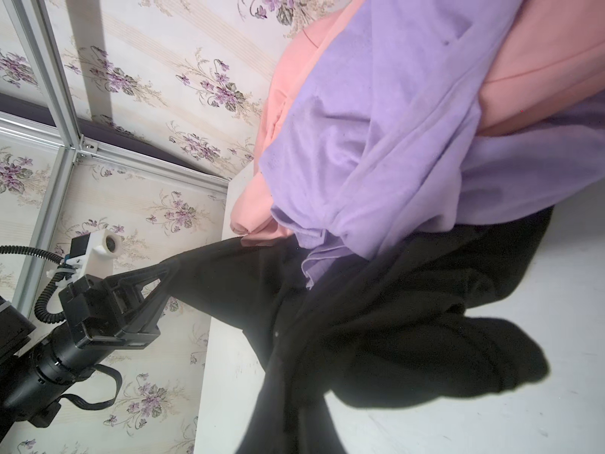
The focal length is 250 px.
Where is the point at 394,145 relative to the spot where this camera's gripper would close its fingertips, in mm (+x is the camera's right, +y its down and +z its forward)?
(57, -92, 50)

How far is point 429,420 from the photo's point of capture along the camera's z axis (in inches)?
7.63

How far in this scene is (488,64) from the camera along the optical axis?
121 mm

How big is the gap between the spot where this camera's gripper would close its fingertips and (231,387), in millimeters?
476

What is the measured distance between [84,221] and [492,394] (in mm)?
780

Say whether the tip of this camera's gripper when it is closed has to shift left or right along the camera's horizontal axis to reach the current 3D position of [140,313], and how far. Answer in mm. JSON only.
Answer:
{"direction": "left", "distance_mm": 171}

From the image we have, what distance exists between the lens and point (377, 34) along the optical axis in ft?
0.455

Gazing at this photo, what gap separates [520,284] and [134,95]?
2.222 ft

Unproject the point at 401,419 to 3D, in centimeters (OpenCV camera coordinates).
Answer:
(7.8, 14.5, 21.0)

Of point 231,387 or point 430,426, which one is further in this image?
point 231,387

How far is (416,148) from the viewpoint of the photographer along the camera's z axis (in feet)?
0.457

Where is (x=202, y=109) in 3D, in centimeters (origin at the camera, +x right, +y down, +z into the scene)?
(-21.2, -23.4, 52.4)

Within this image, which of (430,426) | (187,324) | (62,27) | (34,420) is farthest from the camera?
(187,324)

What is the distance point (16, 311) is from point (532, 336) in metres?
0.447

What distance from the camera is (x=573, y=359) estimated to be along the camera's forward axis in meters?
0.144

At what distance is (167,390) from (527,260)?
30.29 inches

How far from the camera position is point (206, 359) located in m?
0.630

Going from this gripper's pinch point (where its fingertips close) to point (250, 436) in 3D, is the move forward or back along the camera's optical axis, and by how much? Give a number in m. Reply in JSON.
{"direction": "back", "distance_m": 0.035}

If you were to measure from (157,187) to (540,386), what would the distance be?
790mm

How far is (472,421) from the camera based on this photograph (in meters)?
0.174

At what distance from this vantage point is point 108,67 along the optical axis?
458mm

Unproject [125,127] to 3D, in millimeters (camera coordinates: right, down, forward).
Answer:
(-459, -241, 629)

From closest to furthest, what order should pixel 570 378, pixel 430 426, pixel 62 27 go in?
pixel 570 378 < pixel 430 426 < pixel 62 27

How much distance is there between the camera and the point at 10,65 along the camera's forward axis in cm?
46.0

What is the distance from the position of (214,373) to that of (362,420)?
0.445 m

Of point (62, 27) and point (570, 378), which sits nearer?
point (570, 378)

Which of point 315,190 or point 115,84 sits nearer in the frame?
point 315,190
